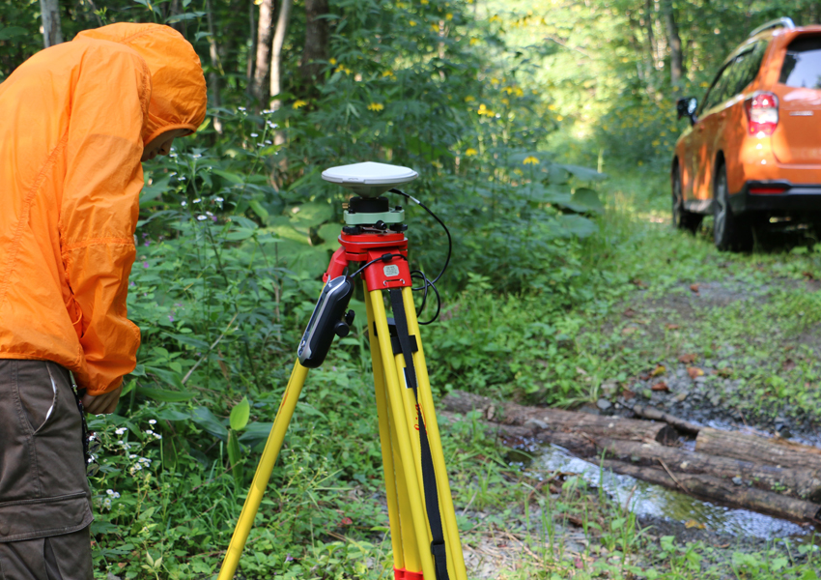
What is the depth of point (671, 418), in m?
3.633
